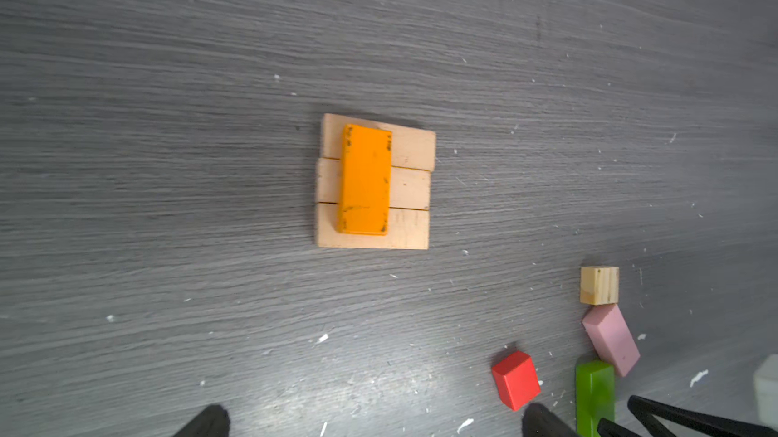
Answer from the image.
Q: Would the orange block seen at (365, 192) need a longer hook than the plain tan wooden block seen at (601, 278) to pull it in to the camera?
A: no
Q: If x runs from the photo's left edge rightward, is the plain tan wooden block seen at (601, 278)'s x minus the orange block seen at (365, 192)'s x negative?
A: no
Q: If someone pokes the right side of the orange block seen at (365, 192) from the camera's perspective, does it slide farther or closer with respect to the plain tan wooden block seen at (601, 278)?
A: farther
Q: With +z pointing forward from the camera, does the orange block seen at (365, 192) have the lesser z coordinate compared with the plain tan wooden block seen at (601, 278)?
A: yes
